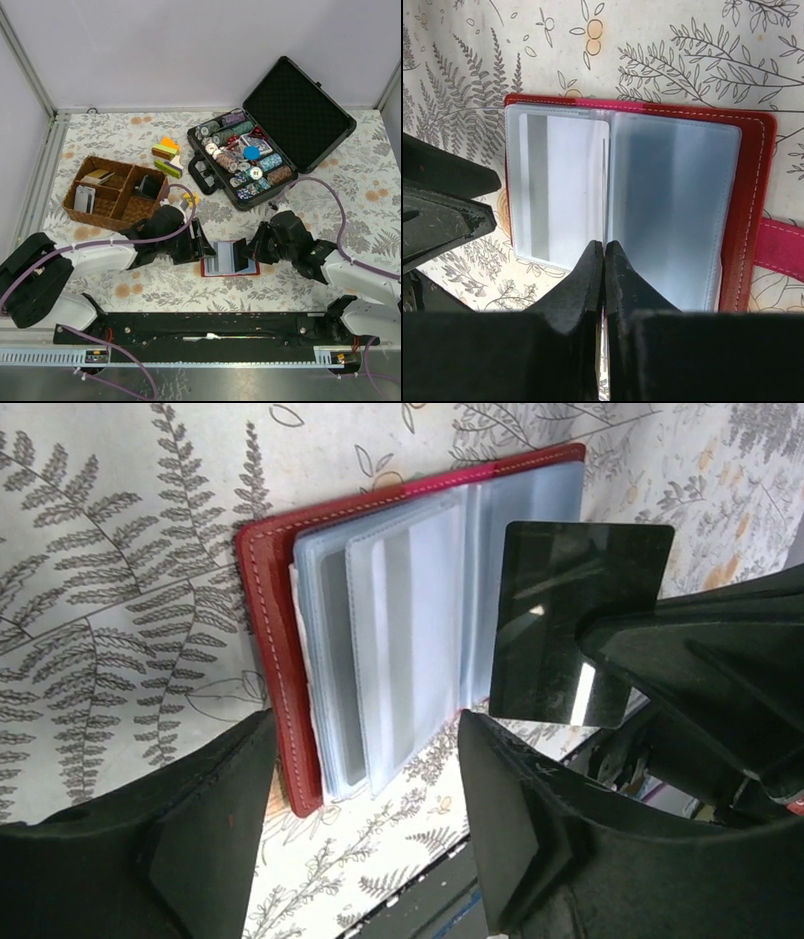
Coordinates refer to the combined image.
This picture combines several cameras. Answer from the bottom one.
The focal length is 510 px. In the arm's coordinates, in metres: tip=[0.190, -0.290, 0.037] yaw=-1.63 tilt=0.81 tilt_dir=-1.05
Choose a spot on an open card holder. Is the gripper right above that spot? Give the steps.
Open card holder: at (271, 641)
Going straight down, the gripper lands at: (335, 702)
Gap right in the picture: about -0.016 m
Gap up in the picture: about 0.023 m
Picture right, in the arm's axes = (cos(yaw), sin(yaw)) = (cos(-1.63), sin(-1.63)) = (-0.059, -0.998)
Picture up, in the arm's axes = (-sin(yaw), cos(yaw)) = (0.998, -0.059)
Move = gap right * picture right + gap up * picture up = -0.016 * (-0.059, -0.998) + 0.023 * (0.998, -0.059) = (0.024, 0.015) m
Target = tip + move = (0.190, -0.290) + (0.024, 0.015) = (0.214, -0.275) m
Distance to move = sqrt(0.024^2 + 0.015^2) = 0.028 m
Lined up (within 0.02 m)? 0.028 >= 0.02, so no
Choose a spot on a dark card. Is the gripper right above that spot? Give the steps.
Dark card: at (564, 612)
Going straight down, the gripper lands at: (335, 702)
Gap right in the picture: about 0.088 m
Gap up in the picture: about 0.014 m
Picture right, in the arm's axes = (cos(yaw), sin(yaw)) = (cos(-1.63), sin(-1.63)) = (-0.059, -0.998)
Picture up, in the arm's axes = (-sin(yaw), cos(yaw)) = (0.998, -0.059)
Move = gap right * picture right + gap up * picture up = 0.088 * (-0.059, -0.998) + 0.014 * (0.998, -0.059) = (0.009, -0.089) m
Target = tip + move = (0.190, -0.290) + (0.009, -0.089) = (0.199, -0.379) m
Distance to move = sqrt(0.009^2 + (-0.089)^2) = 0.089 m
Lined up (within 0.02 m)? 0.089 >= 0.02, so no
